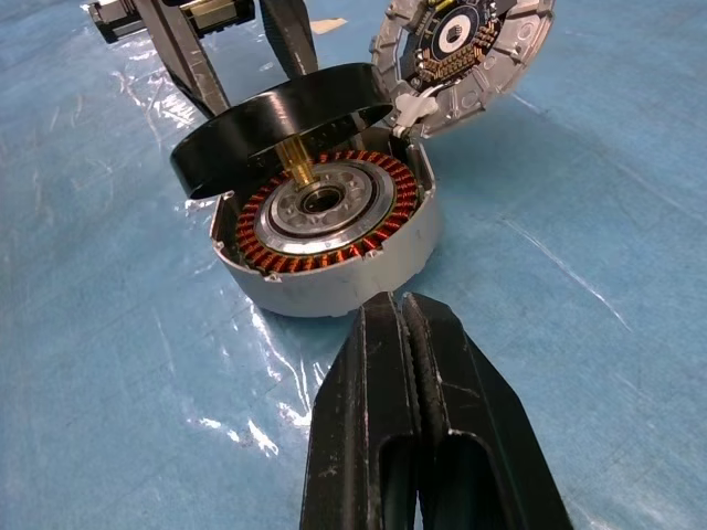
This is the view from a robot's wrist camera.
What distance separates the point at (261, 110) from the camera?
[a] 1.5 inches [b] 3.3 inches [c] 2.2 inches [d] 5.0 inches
d
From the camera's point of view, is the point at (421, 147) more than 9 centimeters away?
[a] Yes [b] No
a
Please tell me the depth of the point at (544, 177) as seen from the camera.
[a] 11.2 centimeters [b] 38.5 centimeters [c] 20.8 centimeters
c
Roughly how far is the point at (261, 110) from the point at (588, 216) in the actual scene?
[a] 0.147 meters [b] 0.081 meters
a
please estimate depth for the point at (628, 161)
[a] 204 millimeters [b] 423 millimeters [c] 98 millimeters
a
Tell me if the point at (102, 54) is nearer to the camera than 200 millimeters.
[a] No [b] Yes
a
